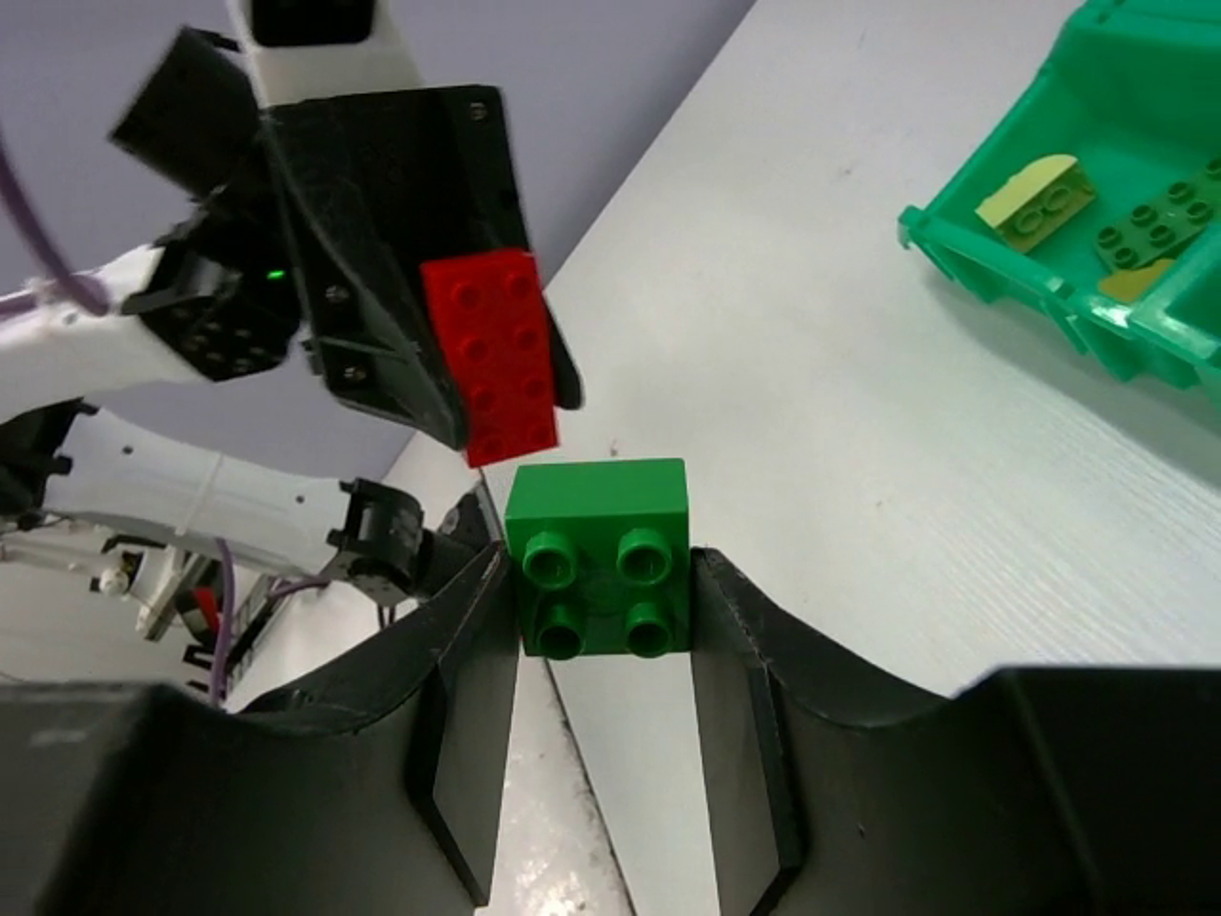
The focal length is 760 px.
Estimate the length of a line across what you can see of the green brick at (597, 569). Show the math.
True size ≈ 3.7 cm
Edge pixels: (595, 463), (600, 654)
Apparent size = √((600 − 595)² + (654 − 463)²) = 191 px
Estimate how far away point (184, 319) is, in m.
0.36
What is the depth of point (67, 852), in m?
0.03
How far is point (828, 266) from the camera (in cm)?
51.8
